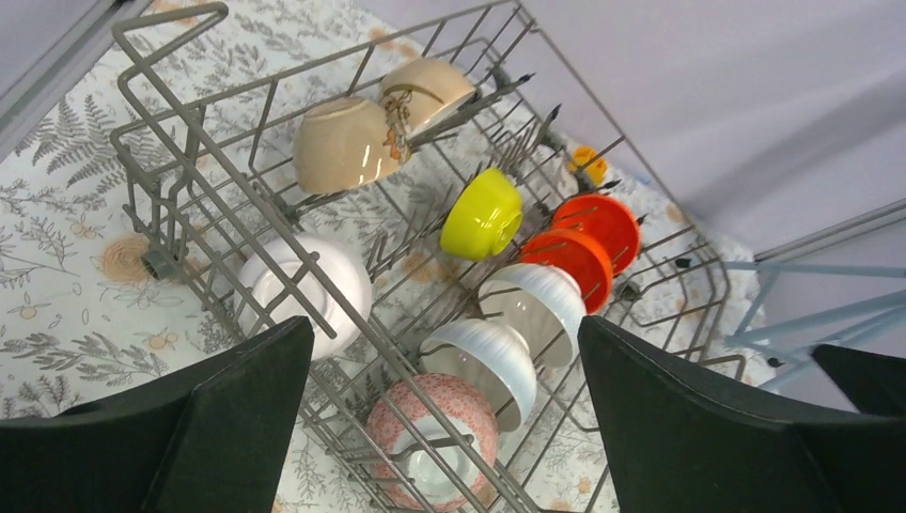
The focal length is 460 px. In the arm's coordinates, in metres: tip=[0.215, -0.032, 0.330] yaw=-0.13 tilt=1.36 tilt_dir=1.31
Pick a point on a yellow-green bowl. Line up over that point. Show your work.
Yellow-green bowl: pixel (482, 223)
Spot straight below the gripper: (271, 422)
Offset right in the image ≈ 0.160 m
Offset up in the image ≈ 0.195 m
Image right, in the arm's axes = (cos(yaw), sin(yaw)) = (cos(-0.13), sin(-0.13)) = (0.992, -0.130)
Image up, in the arm's axes = (-sin(yaw), cos(yaw)) = (0.130, 0.992)
Move = offset right * image right + offset up * image up = 0.160 * (0.992, -0.130) + 0.195 * (0.130, 0.992) = (0.184, 0.173) m
New position = tip + move = (0.215, -0.032) + (0.184, 0.173) = (0.399, 0.141) m
Distance to move = sqrt(0.184^2 + 0.173^2) = 0.253 m
Lined up before the move (within 0.02 m)? 0.253 >= 0.02, so no
